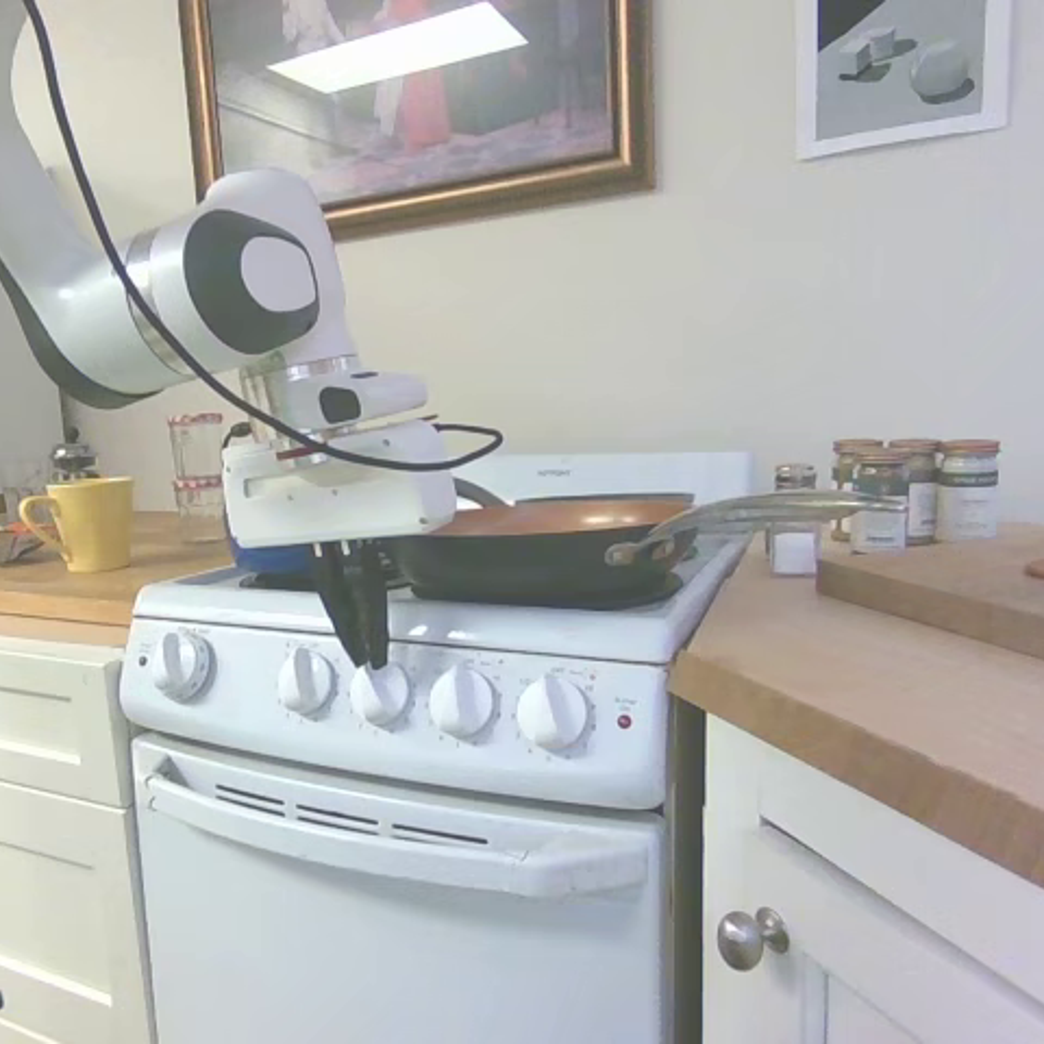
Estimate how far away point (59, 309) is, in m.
0.523
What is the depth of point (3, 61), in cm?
46.7
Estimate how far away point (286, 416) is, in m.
0.578
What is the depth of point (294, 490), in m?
0.624
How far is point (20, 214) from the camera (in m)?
0.507
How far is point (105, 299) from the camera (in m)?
0.506
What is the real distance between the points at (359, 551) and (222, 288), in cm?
21.1
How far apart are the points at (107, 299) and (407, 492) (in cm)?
21.5
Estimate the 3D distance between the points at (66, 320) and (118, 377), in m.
0.044
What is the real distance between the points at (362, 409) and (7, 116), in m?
0.264
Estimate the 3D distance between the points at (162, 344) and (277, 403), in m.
0.097
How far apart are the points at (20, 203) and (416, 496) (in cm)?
29.3
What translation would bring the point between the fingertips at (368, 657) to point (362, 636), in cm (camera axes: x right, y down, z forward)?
-0.4, -1.9, -1.7
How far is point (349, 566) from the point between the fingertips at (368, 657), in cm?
7.6
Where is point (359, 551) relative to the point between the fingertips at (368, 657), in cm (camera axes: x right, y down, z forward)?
-0.5, -8.1, -3.6
